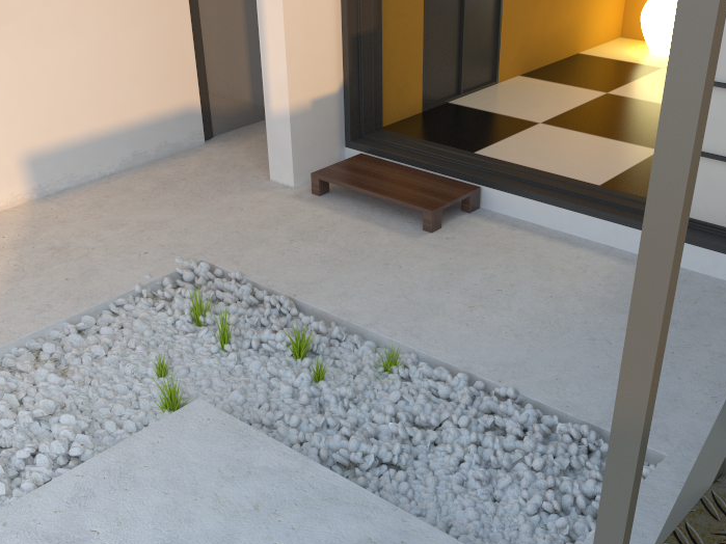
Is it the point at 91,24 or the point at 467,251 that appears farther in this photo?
the point at 91,24

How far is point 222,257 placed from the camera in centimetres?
372

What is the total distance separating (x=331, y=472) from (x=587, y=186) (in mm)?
2060

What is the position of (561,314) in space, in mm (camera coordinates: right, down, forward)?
(708, 150, 3257)

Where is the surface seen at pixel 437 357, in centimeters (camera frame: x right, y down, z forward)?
(25, 28, 301)

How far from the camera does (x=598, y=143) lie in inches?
176

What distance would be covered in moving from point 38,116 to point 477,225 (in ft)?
6.59

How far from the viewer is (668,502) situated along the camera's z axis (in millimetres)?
2249

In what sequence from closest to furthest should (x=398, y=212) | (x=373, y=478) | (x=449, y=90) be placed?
(x=373, y=478) → (x=398, y=212) → (x=449, y=90)

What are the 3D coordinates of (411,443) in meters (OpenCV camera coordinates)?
(0.14, 0.50, 2.63)

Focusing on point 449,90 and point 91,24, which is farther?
point 449,90

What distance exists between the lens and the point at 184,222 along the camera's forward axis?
4.04m

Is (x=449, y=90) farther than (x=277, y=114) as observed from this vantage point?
Yes

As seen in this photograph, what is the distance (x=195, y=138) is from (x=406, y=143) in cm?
118

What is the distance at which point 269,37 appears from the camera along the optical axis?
4.15 meters

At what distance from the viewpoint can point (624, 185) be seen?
399 centimetres

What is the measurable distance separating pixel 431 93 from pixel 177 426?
2947 mm

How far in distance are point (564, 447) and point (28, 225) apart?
2.60m

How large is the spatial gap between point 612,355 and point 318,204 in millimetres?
1690

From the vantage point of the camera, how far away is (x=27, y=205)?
425cm

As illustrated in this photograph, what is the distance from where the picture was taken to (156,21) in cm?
455

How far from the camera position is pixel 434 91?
16.6 feet

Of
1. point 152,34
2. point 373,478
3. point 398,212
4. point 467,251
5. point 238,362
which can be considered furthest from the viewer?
point 152,34
